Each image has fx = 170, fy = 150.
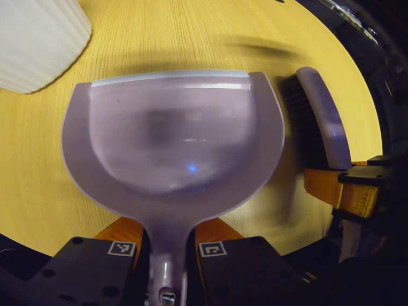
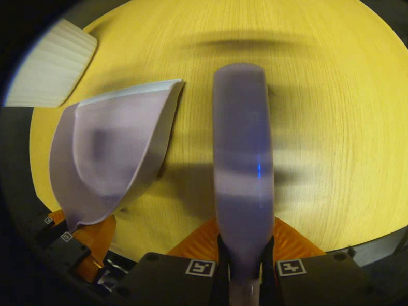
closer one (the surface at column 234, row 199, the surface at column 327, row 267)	the surface at column 327, row 267
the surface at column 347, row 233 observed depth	10.5 cm
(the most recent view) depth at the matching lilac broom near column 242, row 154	8.8 cm
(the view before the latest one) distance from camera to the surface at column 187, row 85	12.3 cm
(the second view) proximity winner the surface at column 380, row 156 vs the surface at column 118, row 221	the surface at column 380, row 156
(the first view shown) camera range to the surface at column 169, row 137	12.8 cm
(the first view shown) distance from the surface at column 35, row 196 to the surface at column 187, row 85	22.6 cm
